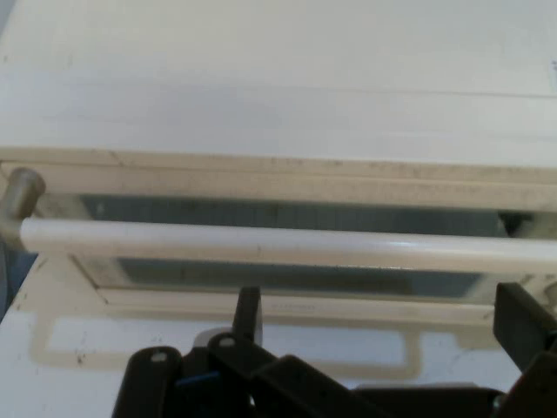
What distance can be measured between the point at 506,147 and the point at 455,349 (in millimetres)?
330

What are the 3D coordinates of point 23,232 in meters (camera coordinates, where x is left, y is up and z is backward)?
(0.148, -0.014, -0.308)

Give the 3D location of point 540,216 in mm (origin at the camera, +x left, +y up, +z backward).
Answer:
(-176, -5, -359)

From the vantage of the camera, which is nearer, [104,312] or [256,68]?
[256,68]

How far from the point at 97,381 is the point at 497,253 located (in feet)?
1.427

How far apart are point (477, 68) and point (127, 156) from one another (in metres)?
0.230

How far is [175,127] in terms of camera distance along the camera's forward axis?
322mm

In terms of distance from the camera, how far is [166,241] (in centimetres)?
30.5

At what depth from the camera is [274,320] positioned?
23.48 inches

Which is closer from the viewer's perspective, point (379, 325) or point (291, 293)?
point (291, 293)

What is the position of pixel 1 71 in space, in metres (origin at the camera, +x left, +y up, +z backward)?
(0.178, 0.088, -0.341)

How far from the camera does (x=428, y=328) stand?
0.593 meters

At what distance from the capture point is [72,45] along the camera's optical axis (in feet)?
1.156

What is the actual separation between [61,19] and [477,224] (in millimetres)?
319

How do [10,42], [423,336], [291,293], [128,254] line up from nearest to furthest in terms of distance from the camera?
[128,254], [10,42], [291,293], [423,336]

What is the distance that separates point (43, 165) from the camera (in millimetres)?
329

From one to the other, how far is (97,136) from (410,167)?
7.43 inches

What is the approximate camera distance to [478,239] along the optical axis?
312mm

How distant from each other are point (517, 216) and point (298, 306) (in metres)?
0.248

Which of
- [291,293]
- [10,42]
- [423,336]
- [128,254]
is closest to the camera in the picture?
[128,254]

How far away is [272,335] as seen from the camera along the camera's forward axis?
1.924ft

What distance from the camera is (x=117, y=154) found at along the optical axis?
1.043 ft
